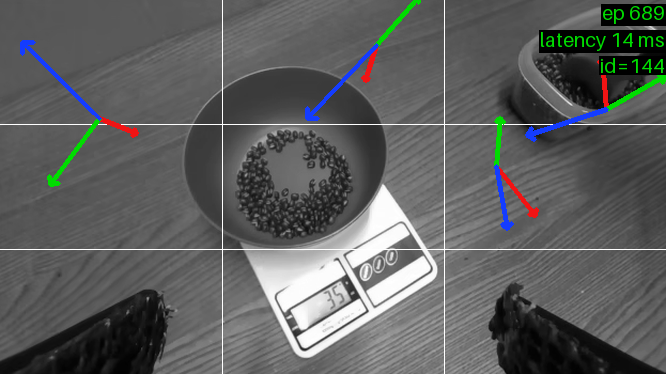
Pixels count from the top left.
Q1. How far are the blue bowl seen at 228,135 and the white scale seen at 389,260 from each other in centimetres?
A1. 19.3 cm

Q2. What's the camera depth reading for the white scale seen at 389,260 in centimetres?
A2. 32.7 cm

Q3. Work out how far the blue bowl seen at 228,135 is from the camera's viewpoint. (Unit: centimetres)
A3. 33.0 cm

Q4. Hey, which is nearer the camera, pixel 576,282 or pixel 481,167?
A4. Pixel 576,282

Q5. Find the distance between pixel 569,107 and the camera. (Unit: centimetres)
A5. 33.3 cm

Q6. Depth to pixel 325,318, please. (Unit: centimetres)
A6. 30.8 cm

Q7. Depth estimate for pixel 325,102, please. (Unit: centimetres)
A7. 33.6 cm

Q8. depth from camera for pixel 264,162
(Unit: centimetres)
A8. 34.2 cm

